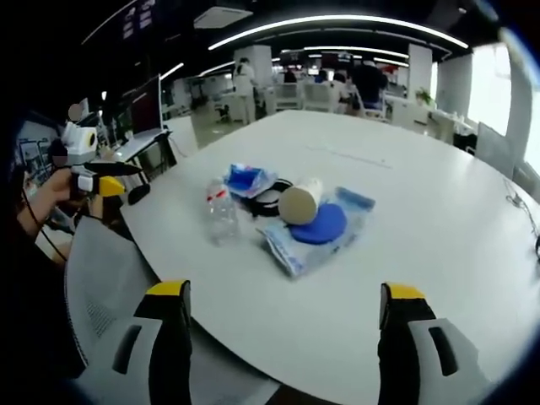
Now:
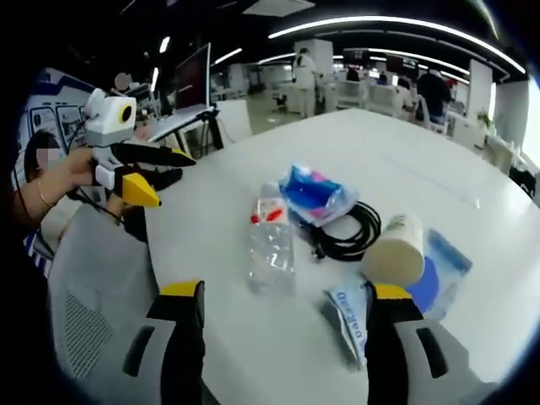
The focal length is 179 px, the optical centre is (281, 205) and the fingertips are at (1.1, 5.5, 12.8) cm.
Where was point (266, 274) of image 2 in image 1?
[220, 230]
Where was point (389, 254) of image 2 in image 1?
[290, 198]
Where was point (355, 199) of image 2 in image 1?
[275, 177]
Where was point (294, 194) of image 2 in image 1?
[235, 184]
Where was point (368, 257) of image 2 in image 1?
[280, 205]
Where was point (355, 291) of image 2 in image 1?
[280, 230]
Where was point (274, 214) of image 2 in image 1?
[220, 193]
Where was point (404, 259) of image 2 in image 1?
[301, 199]
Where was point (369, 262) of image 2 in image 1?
[281, 208]
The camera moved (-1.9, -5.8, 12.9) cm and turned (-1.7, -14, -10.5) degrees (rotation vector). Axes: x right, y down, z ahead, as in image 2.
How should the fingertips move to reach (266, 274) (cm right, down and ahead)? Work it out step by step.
Same point in image 1: (220, 230)
Lens distortion: small
With the camera's turn undone = (220, 230) rotated by (1.7, 14, 10.5) degrees = (263, 216)
Disparity in y = 216 - 274 = -58 px
Pixels from centre = 216 - 205 = 11 px
Depth = (focal length · move down - pixels from centre · move ahead) / disparity = (179 · (-5.8) - 11 · 12.9) / (-58) = (-1038.2 - 141.9) / (-58) = -1180.1 / (-58) = 20.3 cm
Right of the camera ≈ -1.8 cm
Down from the camera ≈ 8.3 cm
From the fingertips = (right, down, depth) - fingertips = (-1.8, 8.3, 20.3) - (1.1, 5.5, 12.8) = (-2.9, 2.8, 7.5) cm
Is that point where the fingertips would close? no
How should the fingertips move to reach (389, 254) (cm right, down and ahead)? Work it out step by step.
Same point in image 1: (290, 198)
Lens distortion: too large to triangulate
Depth by eye ≈ 14.9 cm
Right of the camera ≈ 10.7 cm
Down from the camera ≈ 4.9 cm
From the fingertips = (right, down, depth) - fingertips = (10.7, 4.9, 14.9) - (1.1, 5.5, 12.8) = (9.6, -0.6, 2.1) cm
Is that point where the fingertips would close? no
